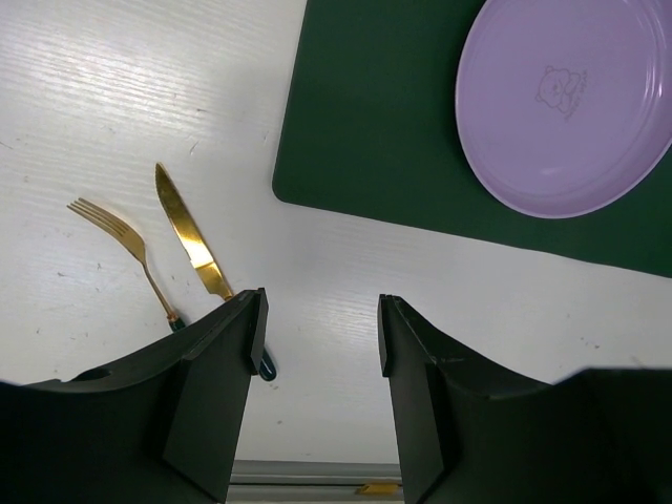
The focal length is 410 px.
### In the direction the gripper is pointing, how far off is the plate at pixel column 563, row 105? Roughly is fine.
23 cm

### How far laterally do the gripper fingers have to travel to be aligned with the gold blade at pixel column 204, row 263? Roughly is fine.
left by 10 cm

### L/R offset to the plate at pixel column 563, row 105 from the tips? Roughly is fine.
right by 19 cm

### Give the distance from the end effector fingertips to the fork at pixel column 85, row 209. Roughly is fine.
21 cm

